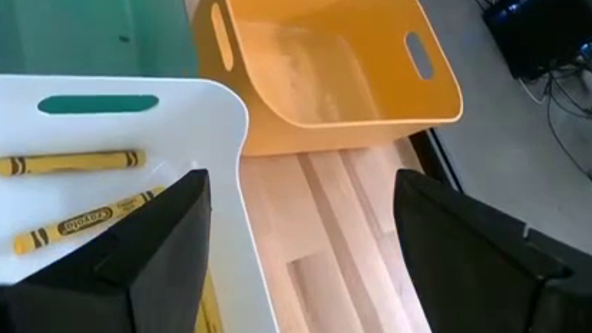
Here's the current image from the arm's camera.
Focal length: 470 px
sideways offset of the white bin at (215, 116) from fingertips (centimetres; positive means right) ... -3.8
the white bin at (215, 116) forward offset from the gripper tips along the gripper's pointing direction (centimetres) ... 13.9
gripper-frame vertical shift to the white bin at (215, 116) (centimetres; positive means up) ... -3.7
